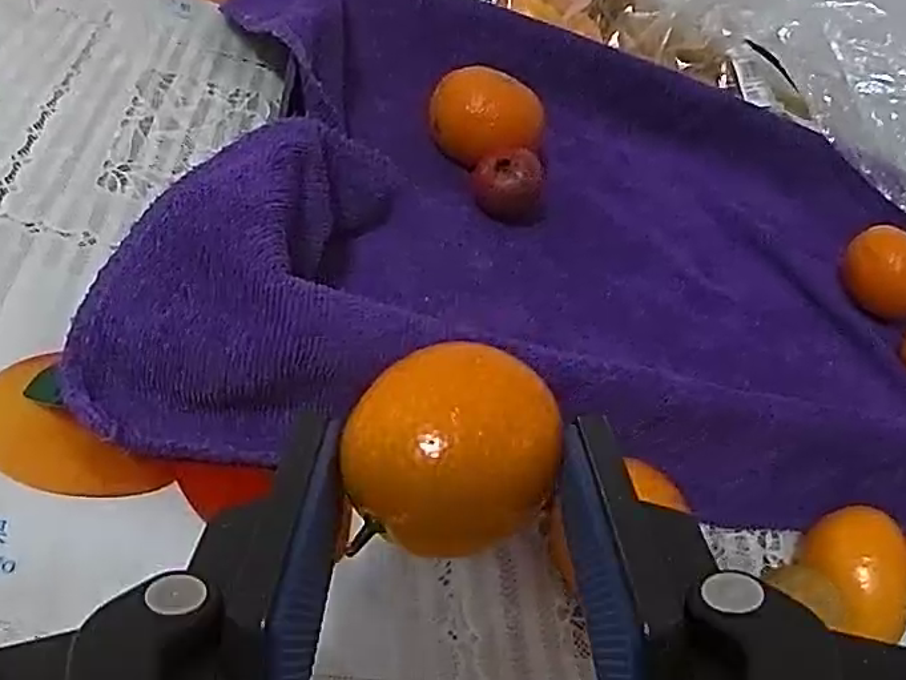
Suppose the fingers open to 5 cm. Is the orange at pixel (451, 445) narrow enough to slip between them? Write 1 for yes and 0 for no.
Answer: 1
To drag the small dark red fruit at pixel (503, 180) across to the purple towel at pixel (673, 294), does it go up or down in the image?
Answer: Down
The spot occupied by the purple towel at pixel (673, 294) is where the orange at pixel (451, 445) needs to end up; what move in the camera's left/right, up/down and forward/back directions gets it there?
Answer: Right 7.8 cm; up 0.7 cm; forward 16.9 cm
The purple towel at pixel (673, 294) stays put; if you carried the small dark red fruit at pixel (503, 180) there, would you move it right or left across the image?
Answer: Right
